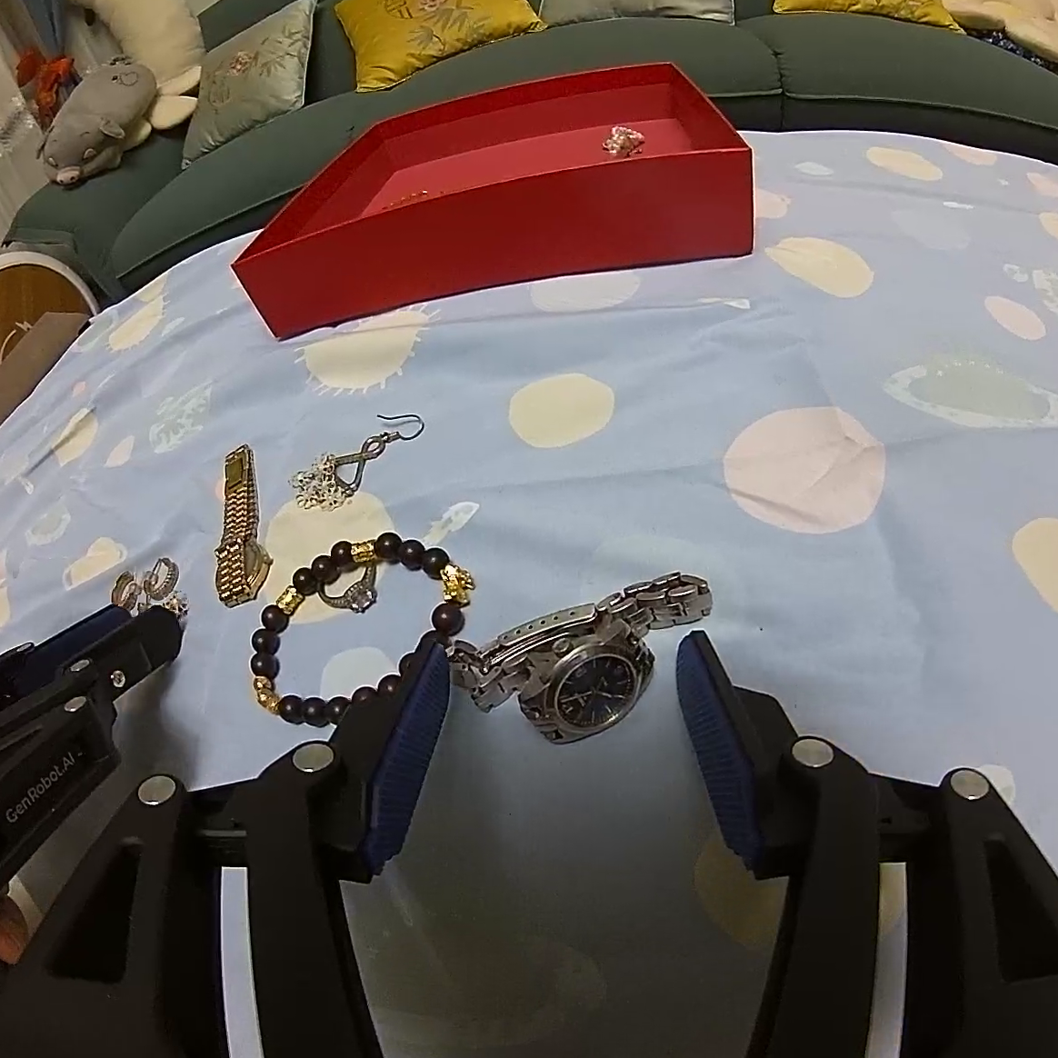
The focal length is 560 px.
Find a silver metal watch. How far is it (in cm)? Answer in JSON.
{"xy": [575, 668], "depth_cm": 11.4}
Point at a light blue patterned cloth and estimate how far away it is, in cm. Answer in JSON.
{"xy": [964, 443], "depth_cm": 13.7}
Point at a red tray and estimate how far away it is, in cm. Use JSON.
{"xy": [490, 188], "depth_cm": 19.4}
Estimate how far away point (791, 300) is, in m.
0.190
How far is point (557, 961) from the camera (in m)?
0.087
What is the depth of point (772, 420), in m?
0.158
